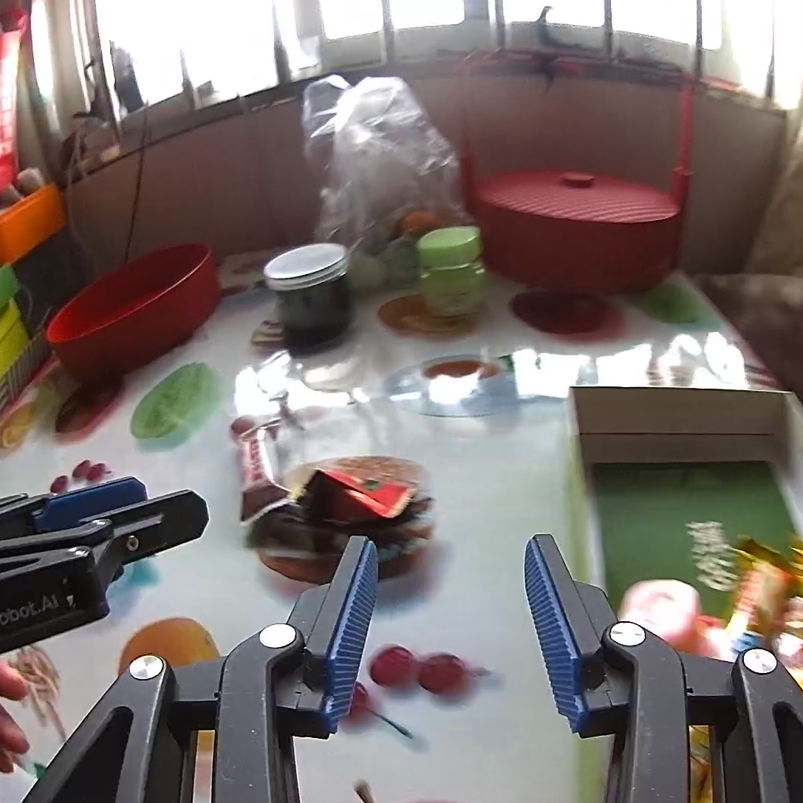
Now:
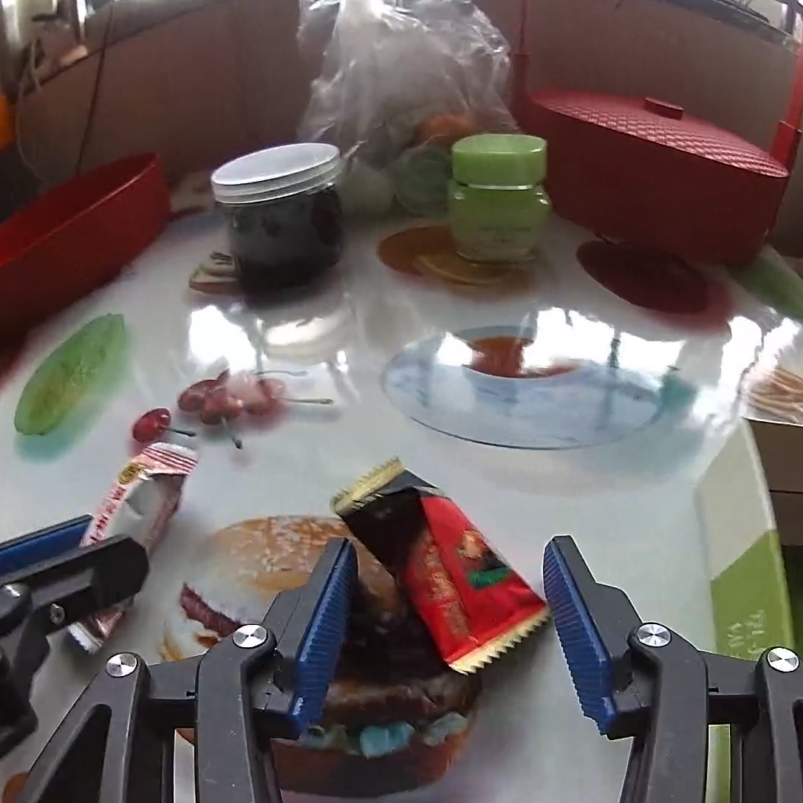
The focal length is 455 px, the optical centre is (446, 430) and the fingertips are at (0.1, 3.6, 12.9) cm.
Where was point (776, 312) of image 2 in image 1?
[663, 322]
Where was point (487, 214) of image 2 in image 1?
[444, 285]
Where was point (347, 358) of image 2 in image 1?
[363, 389]
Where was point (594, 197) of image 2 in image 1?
[521, 261]
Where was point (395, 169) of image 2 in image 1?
[385, 256]
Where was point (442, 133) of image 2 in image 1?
[414, 227]
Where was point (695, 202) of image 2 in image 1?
[592, 253]
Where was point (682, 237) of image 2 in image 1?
[588, 279]
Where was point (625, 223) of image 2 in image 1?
[544, 276]
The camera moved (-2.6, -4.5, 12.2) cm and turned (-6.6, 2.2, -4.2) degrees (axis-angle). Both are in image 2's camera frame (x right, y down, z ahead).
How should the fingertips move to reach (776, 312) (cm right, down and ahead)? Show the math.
In image 1: (663, 322)
Lens distortion: too large to triangulate
Estimated depth ≈ 22.1 cm
Right of the camera ≈ 20.5 cm
Down from the camera ≈ -7.3 cm
From the fingertips = (right, down, depth) - fingertips = (20.5, -7.3, 22.1) - (0.1, 3.6, 12.9) = (20.4, -10.9, 9.2) cm
Would closing now pinch that exact spot? no
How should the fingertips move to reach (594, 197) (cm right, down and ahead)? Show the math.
In image 1: (521, 261)
Lens distortion: too large to triangulate
Estimated depth ≈ 25.2 cm
Right of the camera ≈ 9.4 cm
Down from the camera ≈ -14.8 cm
From the fingertips = (right, down, depth) - fingertips = (9.4, -14.8, 25.2) - (0.1, 3.6, 12.9) = (9.3, -18.4, 12.3) cm
Would closing now pinch that exact spot? no
